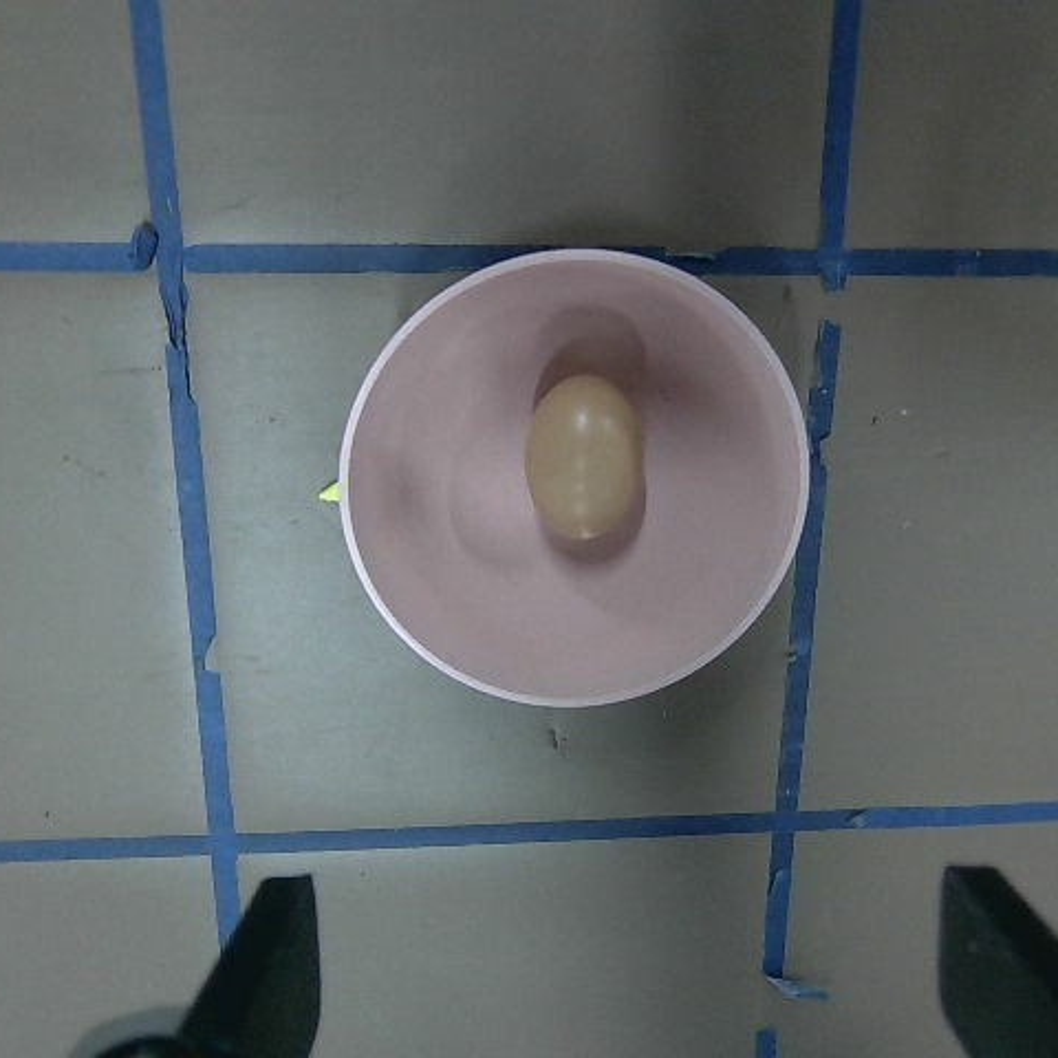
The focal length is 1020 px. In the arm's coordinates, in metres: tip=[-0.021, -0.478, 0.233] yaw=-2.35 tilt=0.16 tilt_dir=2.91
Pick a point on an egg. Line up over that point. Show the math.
Egg: pixel (587, 430)
Going straight down, the gripper lands at: (523, 528)
Offset right in the image: about 0.021 m
Offset up in the image: about 0.042 m
Image right, in the arm's axes = (cos(yaw), sin(yaw)) = (cos(-2.35), sin(-2.35)) = (-0.703, -0.711)
Image up, in the arm's axes = (-sin(yaw), cos(yaw)) = (0.711, -0.703)
Move = offset right * image right + offset up * image up = 0.021 * (-0.703, -0.711) + 0.042 * (0.711, -0.703) = (0.015, -0.044) m
Goal = tip + move = (-0.021, -0.478) + (0.015, -0.044) = (-0.006, -0.522) m
Distance to move = sqrt(0.015^2 + (-0.044)^2) = 0.046 m
Lined up already (within 0.02 m)? 0.046 >= 0.02, so no
